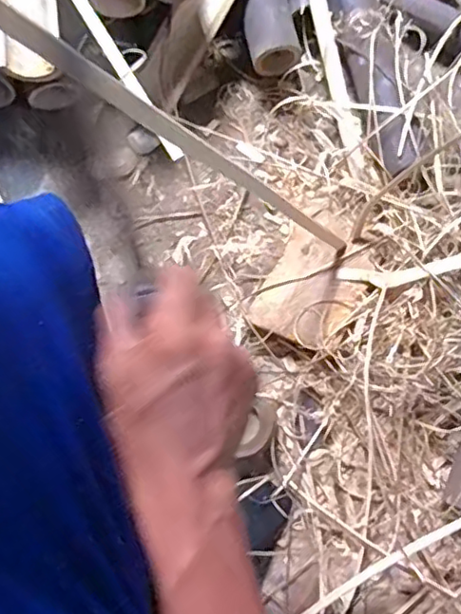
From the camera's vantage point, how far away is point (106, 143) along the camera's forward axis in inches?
32.78

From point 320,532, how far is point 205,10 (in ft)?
2.14

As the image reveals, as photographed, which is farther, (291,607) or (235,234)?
(235,234)

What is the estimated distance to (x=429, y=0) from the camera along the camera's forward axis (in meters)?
0.77

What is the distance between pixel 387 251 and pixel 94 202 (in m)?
0.39

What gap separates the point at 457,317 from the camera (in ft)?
2.15

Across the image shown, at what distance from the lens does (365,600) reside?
65.1cm

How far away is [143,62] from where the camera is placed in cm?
81.0

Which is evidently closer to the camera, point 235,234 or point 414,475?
point 414,475

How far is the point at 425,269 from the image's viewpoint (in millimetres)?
663

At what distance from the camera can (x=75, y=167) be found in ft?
2.74

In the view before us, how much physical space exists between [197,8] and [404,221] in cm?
38.0

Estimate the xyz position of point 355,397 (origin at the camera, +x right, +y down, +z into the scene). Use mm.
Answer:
(149, 106, 694)

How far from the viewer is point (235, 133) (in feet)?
2.70

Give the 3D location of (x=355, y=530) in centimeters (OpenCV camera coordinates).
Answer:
(14.1, 24.7, 65.9)

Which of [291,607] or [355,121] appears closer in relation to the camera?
[291,607]

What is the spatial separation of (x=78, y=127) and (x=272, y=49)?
27.9cm

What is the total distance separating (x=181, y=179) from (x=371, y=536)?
49.6 centimetres

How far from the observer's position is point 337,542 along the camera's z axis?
0.66 meters

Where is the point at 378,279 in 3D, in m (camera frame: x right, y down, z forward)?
(0.176, -0.032, 0.687)

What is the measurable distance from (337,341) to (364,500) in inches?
7.16
